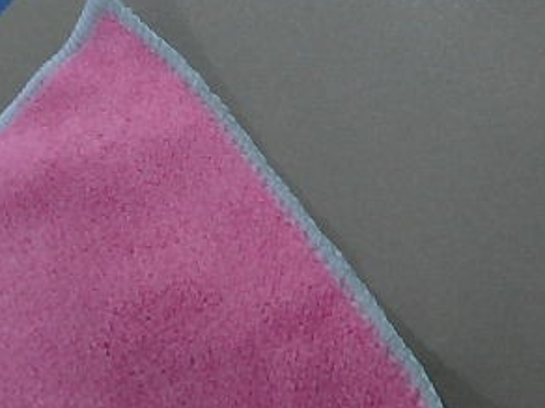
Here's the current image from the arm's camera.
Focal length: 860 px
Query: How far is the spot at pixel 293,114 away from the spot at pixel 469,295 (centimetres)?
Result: I'd say 7.3 centimetres.
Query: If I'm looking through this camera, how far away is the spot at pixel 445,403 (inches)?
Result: 8.4 inches.
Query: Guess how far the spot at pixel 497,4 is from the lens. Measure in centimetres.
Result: The camera is 23.0 centimetres from the spot at pixel 497,4.
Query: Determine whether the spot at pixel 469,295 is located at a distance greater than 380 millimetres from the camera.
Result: No
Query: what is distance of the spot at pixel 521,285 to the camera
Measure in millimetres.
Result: That's 212 millimetres.
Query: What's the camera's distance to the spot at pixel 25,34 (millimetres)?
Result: Its depth is about 297 millimetres.
